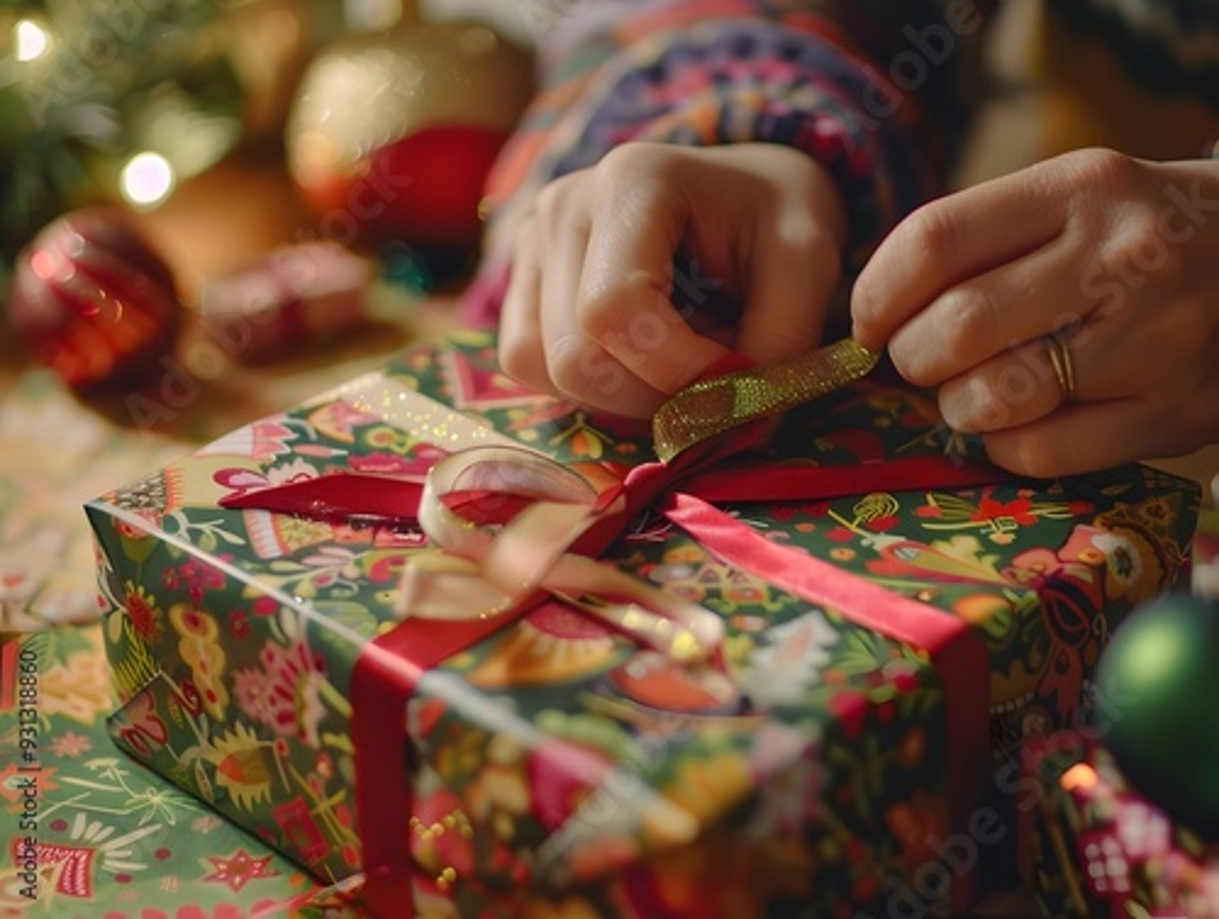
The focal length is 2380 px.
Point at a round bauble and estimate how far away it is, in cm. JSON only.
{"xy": [405, 132], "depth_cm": 83.2}
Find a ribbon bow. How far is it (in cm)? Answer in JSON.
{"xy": [535, 552], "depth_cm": 53.0}
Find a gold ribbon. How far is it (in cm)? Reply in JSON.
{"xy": [754, 396], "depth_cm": 57.9}
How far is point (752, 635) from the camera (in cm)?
51.7
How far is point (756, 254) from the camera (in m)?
0.611
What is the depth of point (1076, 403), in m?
0.573
